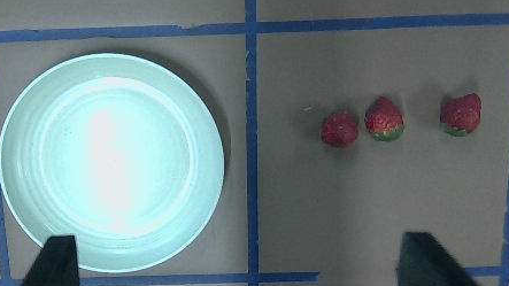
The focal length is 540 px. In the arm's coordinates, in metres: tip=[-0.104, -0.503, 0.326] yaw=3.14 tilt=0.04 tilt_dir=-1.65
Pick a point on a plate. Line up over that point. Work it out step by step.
Plate: at (112, 162)
Spot straight below the gripper: (219, 102)
Gap right in the picture ~ -0.098 m
Gap up in the picture ~ -0.052 m
Picture right, in the arm's axes = (cos(yaw), sin(yaw)) = (cos(3.14), sin(3.14)) = (-1.000, 0.002)
Picture up, in the arm's axes = (-sin(yaw), cos(yaw)) = (-0.002, -1.000)
Move = gap right * picture right + gap up * picture up = -0.098 * (-1.000, 0.002) + (-0.052) * (-0.002, -1.000) = (0.098, 0.052) m
Goal = tip + move = (-0.104, -0.503) + (0.098, 0.052) = (-0.006, -0.451) m
Distance to move = sqrt(0.098**2 + 0.052**2) = 0.111 m
Lined up to begin with (within 0.02 m)? 0.111 >= 0.02, so no
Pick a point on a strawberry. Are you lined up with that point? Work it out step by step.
Strawberry: at (385, 122)
Spot straight below the gripper: (219, 102)
Gap right in the picture ~ 0.139 m
Gap up in the picture ~ -0.015 m
Picture right, in the arm's axes = (cos(yaw), sin(yaw)) = (cos(3.14), sin(3.14)) = (-1.000, 0.002)
Picture up, in the arm's axes = (-sin(yaw), cos(yaw)) = (-0.002, -1.000)
Move = gap right * picture right + gap up * picture up = 0.139 * (-1.000, 0.002) + (-0.015) * (-0.002, -1.000) = (-0.139, 0.015) m
Goal = tip + move = (-0.104, -0.503) + (-0.139, 0.015) = (-0.243, -0.488) m
Distance to move = sqrt((-0.139)**2 + 0.015**2) = 0.140 m
Lined up (within 0.02 m)? 0.140 >= 0.02, so no
